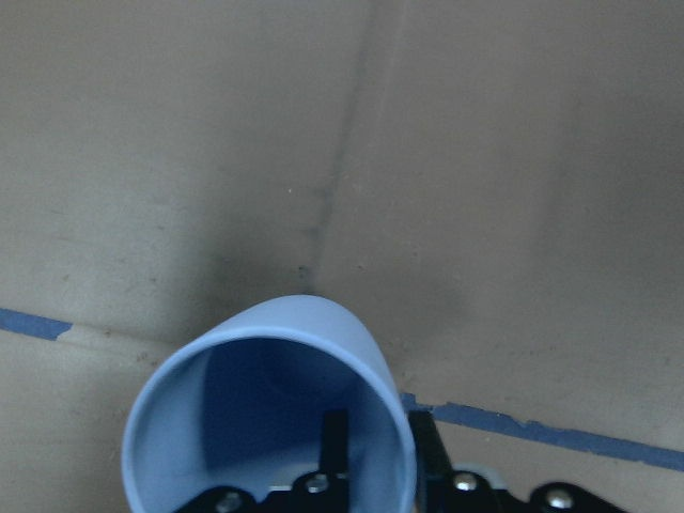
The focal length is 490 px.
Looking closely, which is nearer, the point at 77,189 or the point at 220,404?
the point at 220,404

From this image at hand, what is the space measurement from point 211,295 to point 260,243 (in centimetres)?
3.4

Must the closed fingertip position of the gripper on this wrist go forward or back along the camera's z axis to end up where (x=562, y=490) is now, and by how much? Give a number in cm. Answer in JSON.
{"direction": "back", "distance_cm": 4.8}

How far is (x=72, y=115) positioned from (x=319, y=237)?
124 millimetres

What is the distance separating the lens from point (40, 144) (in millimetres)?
224

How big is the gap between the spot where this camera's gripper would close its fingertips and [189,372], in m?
0.068

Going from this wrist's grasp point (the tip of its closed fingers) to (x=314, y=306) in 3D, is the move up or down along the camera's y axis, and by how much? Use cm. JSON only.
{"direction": "up", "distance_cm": 3.8}

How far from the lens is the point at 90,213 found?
227mm

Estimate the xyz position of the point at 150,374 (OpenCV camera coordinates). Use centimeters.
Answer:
(-9.4, 5.7, 23.5)

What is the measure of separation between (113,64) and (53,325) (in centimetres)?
12.3

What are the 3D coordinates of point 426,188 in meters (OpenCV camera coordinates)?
(0.038, -0.031, 0.231)

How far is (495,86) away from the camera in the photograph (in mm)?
228

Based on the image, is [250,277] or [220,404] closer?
[220,404]

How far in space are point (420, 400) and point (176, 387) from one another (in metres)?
0.125

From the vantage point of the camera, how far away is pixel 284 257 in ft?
0.761

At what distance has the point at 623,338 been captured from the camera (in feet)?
0.791

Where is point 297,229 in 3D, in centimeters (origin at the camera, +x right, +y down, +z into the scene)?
(-2.3, -1.2, 23.1)

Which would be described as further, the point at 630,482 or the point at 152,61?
the point at 630,482

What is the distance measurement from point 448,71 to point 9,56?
7.79 inches

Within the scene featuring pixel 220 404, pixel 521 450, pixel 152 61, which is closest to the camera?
pixel 220 404

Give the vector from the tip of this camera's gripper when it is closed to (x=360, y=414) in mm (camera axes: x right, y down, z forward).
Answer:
(-6, 6, 42)

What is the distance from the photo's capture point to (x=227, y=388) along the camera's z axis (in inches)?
7.66

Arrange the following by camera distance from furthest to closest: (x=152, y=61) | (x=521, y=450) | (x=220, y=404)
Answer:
1. (x=521, y=450)
2. (x=152, y=61)
3. (x=220, y=404)

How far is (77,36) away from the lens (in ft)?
0.722

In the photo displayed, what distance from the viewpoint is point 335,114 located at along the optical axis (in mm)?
227

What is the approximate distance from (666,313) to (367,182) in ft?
0.524

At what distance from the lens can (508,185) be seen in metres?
0.232
